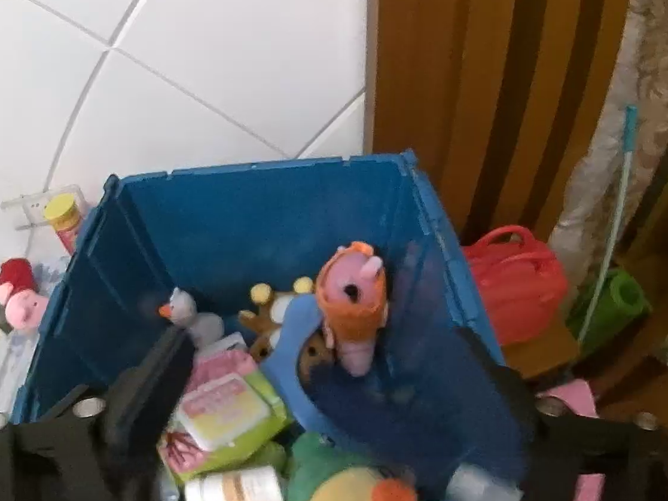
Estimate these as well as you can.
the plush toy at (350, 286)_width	8.2 centimeters
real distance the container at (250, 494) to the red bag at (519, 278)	61.1 centimeters
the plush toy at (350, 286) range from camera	46.0 centimeters
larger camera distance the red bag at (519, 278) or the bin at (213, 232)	The red bag
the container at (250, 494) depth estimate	24.1 centimeters
